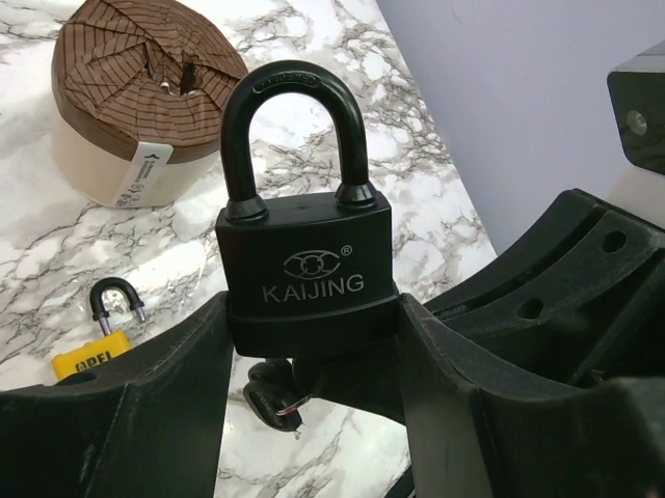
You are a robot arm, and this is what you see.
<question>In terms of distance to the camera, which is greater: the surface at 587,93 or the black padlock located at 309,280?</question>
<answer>The surface at 587,93</answer>
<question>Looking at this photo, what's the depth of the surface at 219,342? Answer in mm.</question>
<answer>125 millimetres</answer>
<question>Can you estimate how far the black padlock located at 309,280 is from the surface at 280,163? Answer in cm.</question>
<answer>32.0 centimetres</answer>
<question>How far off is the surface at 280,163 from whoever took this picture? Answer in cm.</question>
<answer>42.0 centimetres</answer>
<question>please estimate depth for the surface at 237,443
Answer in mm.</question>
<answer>326 millimetres</answer>
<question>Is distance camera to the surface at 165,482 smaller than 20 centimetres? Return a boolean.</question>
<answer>True</answer>
